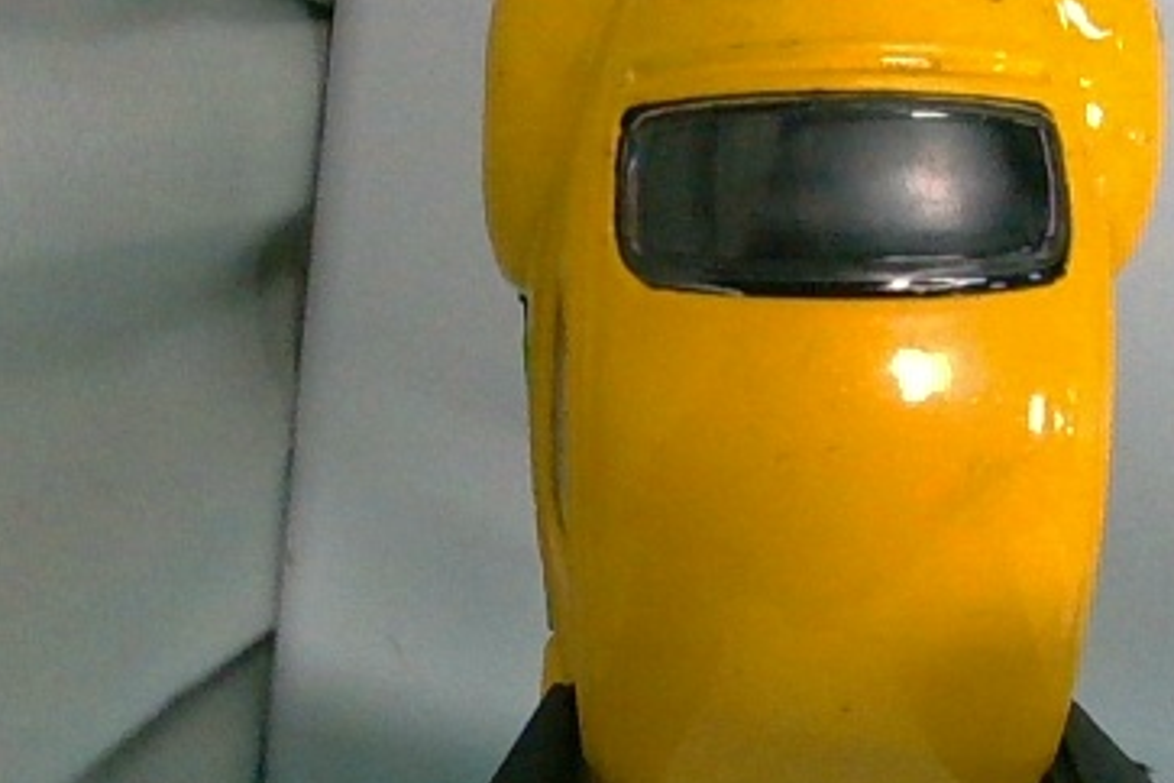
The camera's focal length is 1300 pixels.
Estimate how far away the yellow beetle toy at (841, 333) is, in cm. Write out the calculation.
True size ≈ 3.7 cm
Opposite edges: (528, 333), (1110, 333)
Size in pixels = 1110 - 528 = 582 px
Depth = focal length · true size / size in pixels = 1300 · 3.7 / 582 = 8.3 cm
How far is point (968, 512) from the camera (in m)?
0.078
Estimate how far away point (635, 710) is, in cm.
8.5
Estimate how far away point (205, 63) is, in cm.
19.0
